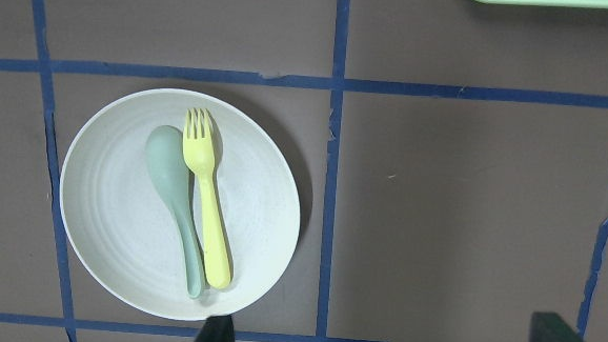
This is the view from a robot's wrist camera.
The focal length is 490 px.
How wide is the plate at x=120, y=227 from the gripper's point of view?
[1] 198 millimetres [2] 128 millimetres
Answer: [1]
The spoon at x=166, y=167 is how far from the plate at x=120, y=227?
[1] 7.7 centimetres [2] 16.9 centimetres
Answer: [1]
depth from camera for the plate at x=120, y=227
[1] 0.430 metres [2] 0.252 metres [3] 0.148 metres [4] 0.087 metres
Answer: [1]
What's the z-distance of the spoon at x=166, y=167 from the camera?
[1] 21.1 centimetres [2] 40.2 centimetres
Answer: [2]
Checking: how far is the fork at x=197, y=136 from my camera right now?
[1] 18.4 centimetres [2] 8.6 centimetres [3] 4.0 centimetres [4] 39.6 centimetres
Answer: [4]
